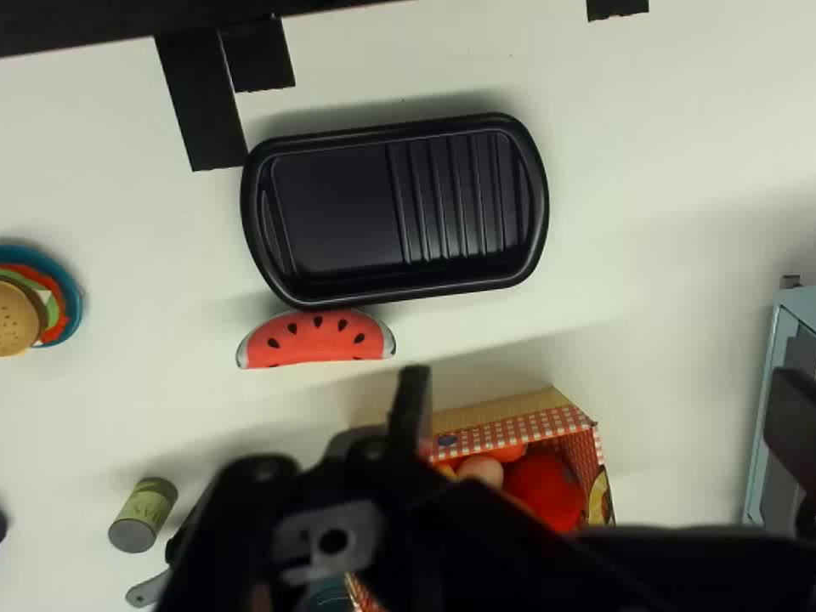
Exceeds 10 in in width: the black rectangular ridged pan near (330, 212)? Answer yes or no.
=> No
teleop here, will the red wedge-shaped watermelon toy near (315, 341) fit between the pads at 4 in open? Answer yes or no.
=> Yes
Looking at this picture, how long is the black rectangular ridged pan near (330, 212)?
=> 10.2 in
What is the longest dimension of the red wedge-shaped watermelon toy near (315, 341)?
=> 5.0 in
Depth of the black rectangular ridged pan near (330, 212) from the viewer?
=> 21.7 in
